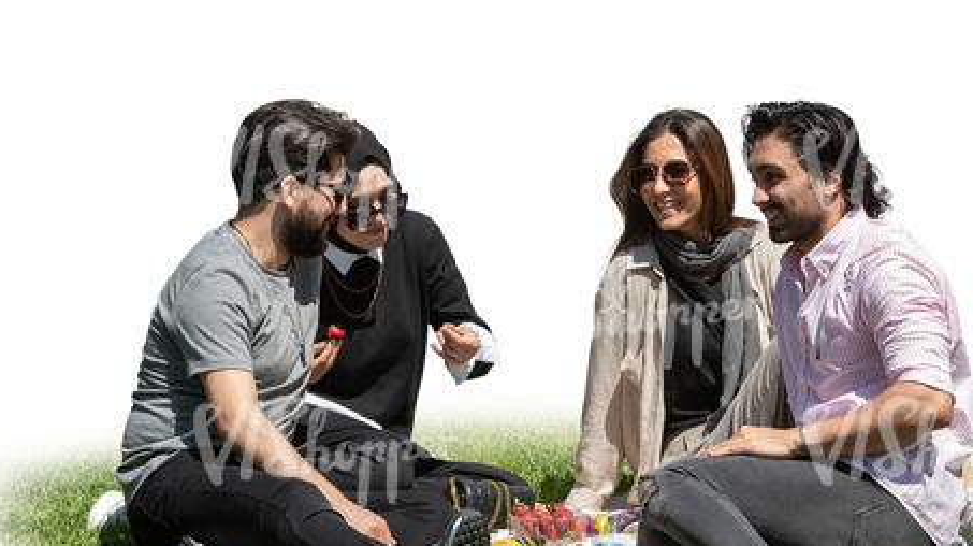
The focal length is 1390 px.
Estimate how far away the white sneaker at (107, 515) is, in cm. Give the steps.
Edges: (107, 490), (107, 539)
Actual size across the view ~ 22.7 cm
Size in the image = 539 - 490 = 49 px
Depth = focal length * actual size / size in the image = 1390 * 22.7 / 49 = 643.9 cm
